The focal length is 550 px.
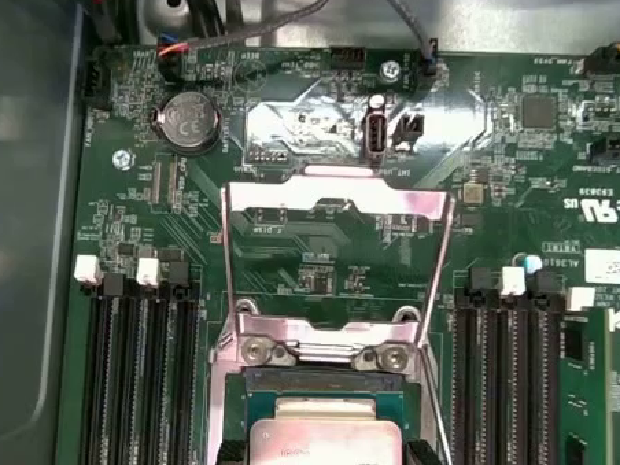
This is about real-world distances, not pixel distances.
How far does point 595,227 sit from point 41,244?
0.614ft

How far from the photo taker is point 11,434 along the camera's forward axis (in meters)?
0.160

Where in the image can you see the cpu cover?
(336,203)

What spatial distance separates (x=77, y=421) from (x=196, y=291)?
6.0cm

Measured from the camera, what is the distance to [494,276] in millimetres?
176

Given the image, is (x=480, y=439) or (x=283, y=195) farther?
(x=480, y=439)

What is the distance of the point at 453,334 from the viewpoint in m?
0.185

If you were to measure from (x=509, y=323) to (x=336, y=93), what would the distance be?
9.9cm

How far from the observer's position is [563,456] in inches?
6.88

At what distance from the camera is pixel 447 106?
0.195m

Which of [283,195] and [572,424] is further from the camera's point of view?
[572,424]

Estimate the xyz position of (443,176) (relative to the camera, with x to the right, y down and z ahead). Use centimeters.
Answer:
(4.7, -2.0, 19.2)

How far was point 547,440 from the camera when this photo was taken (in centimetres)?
17.8

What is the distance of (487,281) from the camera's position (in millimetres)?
170

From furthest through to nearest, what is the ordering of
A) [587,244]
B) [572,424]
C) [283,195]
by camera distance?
[587,244] > [572,424] > [283,195]

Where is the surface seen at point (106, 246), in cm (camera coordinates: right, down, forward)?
(-7.2, 0.5, 19.0)

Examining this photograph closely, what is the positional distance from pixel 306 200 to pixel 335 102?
0.066 m

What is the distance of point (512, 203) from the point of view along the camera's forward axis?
19.1cm
